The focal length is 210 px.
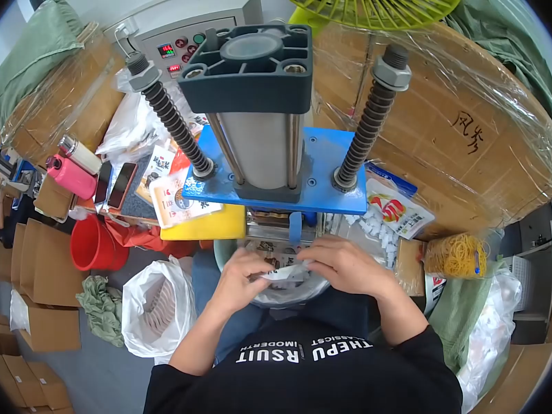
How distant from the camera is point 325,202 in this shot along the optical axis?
0.245m

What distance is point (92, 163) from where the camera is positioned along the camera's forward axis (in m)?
0.528

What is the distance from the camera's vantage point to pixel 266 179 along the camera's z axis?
0.212 meters

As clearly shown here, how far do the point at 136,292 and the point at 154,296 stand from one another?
1.035ft

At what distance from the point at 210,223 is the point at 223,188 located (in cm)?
22.9

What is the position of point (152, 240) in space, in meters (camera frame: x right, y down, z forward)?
(-0.490, 0.137, 0.738)

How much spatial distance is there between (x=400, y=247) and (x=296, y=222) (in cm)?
24.1

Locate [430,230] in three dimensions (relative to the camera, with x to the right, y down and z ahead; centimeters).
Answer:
(32.2, 5.1, 35.6)

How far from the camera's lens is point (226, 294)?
0.299 m

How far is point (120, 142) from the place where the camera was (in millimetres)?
535

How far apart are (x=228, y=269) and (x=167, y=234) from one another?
236 mm

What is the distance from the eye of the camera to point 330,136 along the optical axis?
0.277 metres

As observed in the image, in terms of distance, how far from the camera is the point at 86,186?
1.732 feet

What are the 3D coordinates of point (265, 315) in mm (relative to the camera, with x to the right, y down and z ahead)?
(-26, 301, 535)

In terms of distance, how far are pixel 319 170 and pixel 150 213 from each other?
0.471 m

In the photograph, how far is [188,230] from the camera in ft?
1.487

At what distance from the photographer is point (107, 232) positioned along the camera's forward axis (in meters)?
0.947
